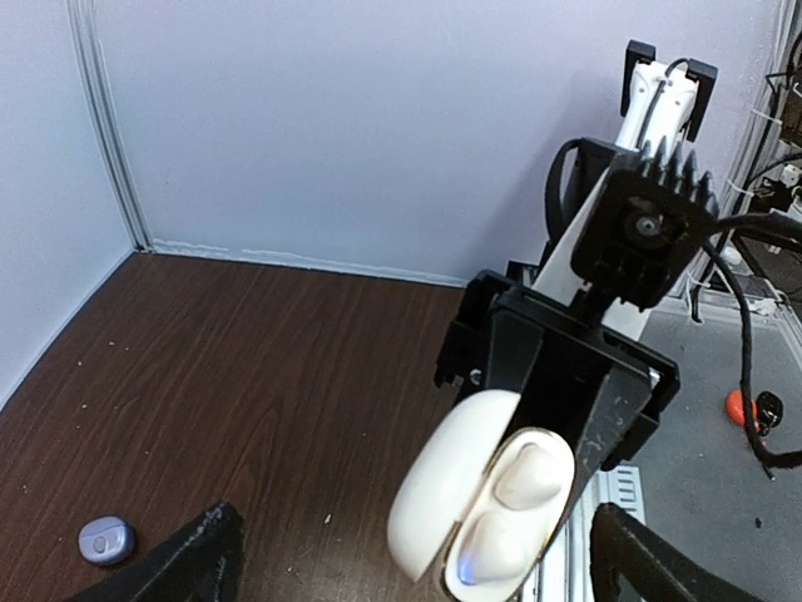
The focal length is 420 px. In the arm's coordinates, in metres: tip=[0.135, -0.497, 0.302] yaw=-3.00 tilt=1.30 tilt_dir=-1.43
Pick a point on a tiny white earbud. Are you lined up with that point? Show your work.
Tiny white earbud: pixel (494, 554)
Going straight down, the gripper lands at: (416, 532)
Error right in the image: about 0.017 m
Error up in the image: about -0.007 m
Image right, in the arm's axes = (cos(yaw), sin(yaw)) = (cos(-3.00), sin(-3.00)) = (-0.990, -0.141)
Image up, in the arm's axes = (-sin(yaw), cos(yaw)) = (0.141, -0.990)
Move = error right * image right + error up * image up = 0.017 * (-0.990, -0.141) + (-0.007) * (0.141, -0.990) = (-0.018, 0.005) m
New position = tip + move = (0.135, -0.497) + (-0.018, 0.005) = (0.117, -0.492) m
Length of the move = sqrt((-0.018)^2 + 0.005^2) = 0.019 m
Lined up (within 0.02 m)? 0.019 < 0.02, so yes
